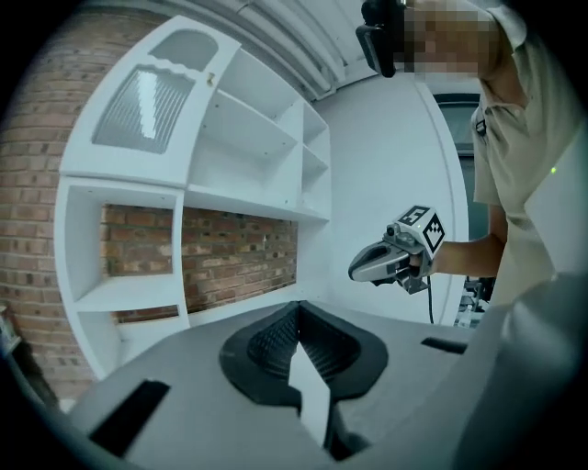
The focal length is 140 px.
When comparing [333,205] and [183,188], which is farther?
[333,205]

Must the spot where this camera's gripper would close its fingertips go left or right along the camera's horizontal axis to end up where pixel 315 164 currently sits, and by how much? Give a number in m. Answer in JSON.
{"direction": "right", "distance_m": 0.110}

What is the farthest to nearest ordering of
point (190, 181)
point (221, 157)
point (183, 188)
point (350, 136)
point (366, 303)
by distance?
point (350, 136) → point (366, 303) → point (221, 157) → point (190, 181) → point (183, 188)

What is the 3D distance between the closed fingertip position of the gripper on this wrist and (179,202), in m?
0.343

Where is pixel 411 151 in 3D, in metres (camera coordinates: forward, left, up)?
(0.721, -0.807, 0.584)

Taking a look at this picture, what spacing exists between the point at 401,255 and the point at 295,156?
570 millimetres

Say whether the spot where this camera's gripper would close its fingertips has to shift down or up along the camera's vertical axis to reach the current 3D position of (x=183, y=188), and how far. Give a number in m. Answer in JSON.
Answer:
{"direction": "up", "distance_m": 0.161}

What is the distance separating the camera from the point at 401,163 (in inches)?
30.32

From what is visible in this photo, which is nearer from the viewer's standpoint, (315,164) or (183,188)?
(183,188)

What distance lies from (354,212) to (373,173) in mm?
326

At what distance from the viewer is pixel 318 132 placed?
84.0 centimetres

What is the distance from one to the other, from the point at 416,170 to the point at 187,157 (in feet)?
3.887

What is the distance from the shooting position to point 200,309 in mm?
543

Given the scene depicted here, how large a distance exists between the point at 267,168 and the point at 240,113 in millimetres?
328

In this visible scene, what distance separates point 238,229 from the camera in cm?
71.9

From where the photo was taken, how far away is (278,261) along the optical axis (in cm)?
94.0

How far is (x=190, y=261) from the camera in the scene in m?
0.532

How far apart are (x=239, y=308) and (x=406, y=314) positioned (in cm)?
103.0

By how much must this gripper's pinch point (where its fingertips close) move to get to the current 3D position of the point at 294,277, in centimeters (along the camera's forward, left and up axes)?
(95.1, 1.9, -29.0)

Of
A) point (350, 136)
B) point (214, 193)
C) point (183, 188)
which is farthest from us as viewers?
point (350, 136)

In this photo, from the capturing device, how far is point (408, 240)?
7.88 inches

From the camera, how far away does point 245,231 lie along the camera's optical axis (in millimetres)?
753

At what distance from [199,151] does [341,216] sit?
987 millimetres

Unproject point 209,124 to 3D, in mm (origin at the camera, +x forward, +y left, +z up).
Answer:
(406, 334, 428)

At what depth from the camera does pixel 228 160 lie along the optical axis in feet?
1.864

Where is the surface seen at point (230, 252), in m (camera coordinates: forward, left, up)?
(0.682, 0.342, -0.099)

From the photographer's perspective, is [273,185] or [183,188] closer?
[183,188]
